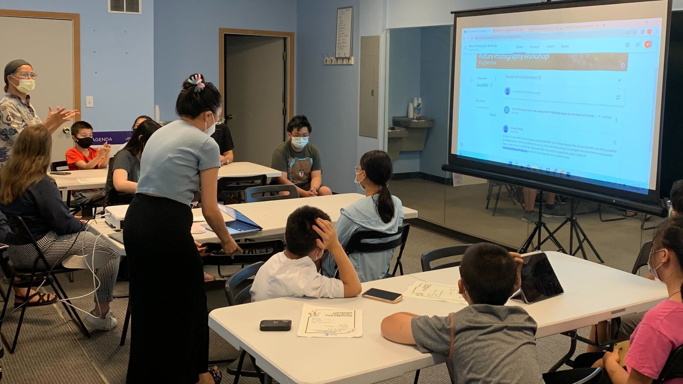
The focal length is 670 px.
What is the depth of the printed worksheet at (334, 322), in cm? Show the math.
Endpoints: (300, 320), (362, 327)
Physical span ≈ 21.4 cm
Span in the image = √((362 − 300)² + (327 − 320)²) = 62 px
Depth = focal length × physical span ÷ span in the image = 670 × 21.4 ÷ 62 = 231.3 cm
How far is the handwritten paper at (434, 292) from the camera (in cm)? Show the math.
Endpoints: (404, 291), (465, 300)
Physical span ≈ 24.8 cm
Span in the image = √((465 − 404)² + (300 − 291)²) = 62 px
Depth = focal length × physical span ÷ span in the image = 670 × 24.8 ÷ 62 = 268.0 cm
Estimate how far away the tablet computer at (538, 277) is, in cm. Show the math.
Endpoints: (539, 251), (538, 301)
Physical span ≈ 20.0 cm
Span in the image = √((539 − 538)² + (301 − 251)²) = 50 px
Depth = focal length × physical span ÷ span in the image = 670 × 20.0 ÷ 50 = 268.0 cm
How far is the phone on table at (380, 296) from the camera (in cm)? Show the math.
Endpoints: (365, 291), (401, 299)
Physical span ≈ 14.4 cm
Span in the image = √((401 − 365)² + (299 − 291)²) = 37 px
Depth = focal length × physical span ÷ span in the image = 670 × 14.4 ÷ 37 = 260.8 cm
